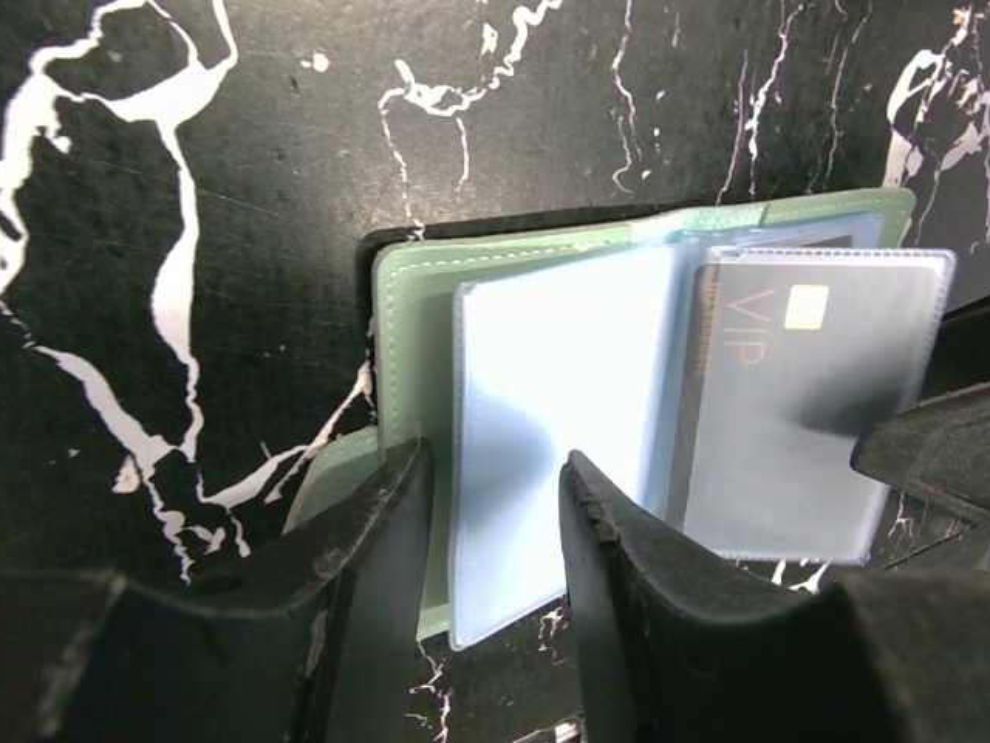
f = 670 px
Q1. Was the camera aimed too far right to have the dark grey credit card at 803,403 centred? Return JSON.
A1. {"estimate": "no"}

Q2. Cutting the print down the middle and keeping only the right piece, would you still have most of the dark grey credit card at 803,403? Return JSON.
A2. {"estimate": "yes"}

